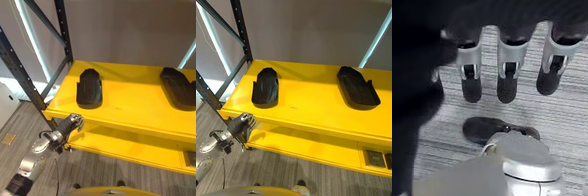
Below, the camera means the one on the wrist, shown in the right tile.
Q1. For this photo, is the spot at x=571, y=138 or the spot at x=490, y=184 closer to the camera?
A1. spot at x=490, y=184

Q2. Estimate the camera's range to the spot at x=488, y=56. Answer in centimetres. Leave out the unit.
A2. 63.9

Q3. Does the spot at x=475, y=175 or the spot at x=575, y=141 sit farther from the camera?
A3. spot at x=575, y=141

